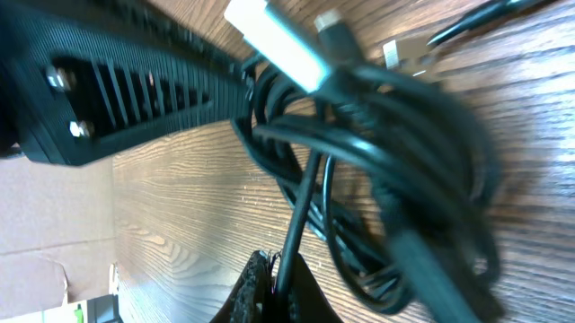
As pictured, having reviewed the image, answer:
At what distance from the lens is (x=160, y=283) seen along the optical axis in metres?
0.47

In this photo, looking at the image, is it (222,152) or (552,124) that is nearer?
(552,124)

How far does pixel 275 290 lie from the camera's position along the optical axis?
70mm

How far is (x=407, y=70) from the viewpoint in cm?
13.8

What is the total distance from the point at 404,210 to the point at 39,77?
0.12 m

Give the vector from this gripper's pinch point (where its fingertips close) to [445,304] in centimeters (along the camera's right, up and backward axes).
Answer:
(4.3, -0.3, 1.8)

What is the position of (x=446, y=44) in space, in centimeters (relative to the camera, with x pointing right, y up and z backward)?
(7.0, 5.0, -12.5)

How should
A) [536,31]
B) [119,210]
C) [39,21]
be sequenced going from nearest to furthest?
1. [39,21]
2. [536,31]
3. [119,210]

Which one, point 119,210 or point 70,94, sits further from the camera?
point 119,210

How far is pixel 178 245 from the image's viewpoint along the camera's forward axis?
1.293 ft

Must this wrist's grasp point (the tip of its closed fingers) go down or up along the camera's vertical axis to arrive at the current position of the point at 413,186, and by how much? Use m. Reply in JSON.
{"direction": "up", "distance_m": 0.027}

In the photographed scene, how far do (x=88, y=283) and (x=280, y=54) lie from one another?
898 millimetres

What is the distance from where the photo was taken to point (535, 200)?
102mm

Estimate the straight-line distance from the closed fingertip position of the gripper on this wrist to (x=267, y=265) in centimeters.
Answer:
1.5

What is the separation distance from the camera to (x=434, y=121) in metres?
0.10

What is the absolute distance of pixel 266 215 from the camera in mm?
231

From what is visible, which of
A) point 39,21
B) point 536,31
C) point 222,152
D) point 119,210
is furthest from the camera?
point 119,210

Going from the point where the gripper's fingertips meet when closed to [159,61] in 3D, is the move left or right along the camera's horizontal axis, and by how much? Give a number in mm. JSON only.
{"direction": "left", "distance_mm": 42}

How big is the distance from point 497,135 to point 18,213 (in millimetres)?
912

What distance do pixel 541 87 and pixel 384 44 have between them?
0.07m

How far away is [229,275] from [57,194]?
686 mm

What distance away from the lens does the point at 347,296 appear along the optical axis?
16.9cm

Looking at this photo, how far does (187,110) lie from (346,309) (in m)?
0.14

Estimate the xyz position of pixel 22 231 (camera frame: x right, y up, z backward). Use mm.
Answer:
(-614, -168, -675)

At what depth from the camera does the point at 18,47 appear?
0.275 feet

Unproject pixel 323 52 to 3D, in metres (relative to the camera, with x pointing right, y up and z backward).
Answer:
(0.011, 0.032, -0.085)

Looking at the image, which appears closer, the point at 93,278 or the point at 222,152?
the point at 222,152
